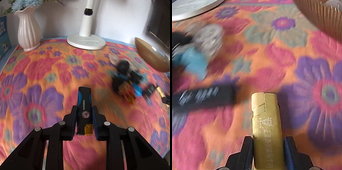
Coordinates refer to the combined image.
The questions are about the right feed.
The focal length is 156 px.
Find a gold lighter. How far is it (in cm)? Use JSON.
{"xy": [267, 124], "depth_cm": 12.3}
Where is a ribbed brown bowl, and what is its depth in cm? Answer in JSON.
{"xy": [328, 23], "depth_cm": 14.4}
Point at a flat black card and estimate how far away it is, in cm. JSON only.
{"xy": [202, 97], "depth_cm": 14.0}
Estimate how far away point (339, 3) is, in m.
0.21
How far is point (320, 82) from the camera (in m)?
0.16
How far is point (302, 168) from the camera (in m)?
0.08
